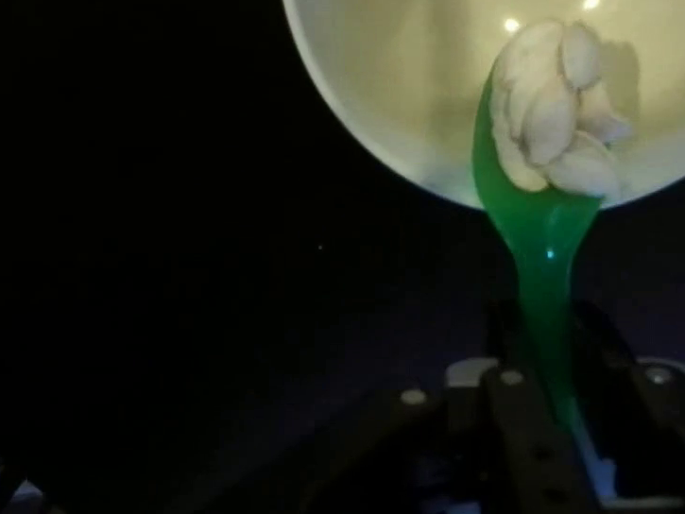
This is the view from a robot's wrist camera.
**Question:** The point at <413, 86> is how far from the camera (mm)?
**Answer:** About 181 mm from the camera.

**Question:** How far does the point at <440, 343> sit from the point at <417, 368> (mm)?
**Answer:** Close to 19 mm.

**Question:** Looking at this photo, is the point at <391, 73> or the point at <440, 343> farther from where the picture was taken?
**Answer:** I'd go with the point at <440, 343>.

**Question:** closer to camera: the point at <464, 245> or the point at <417, 368>?
**Answer:** The point at <464, 245>, I think.

**Question:** Checking: how far is the point at <485, 10> from my camera right now (mm)?
**Answer:** 192 mm.

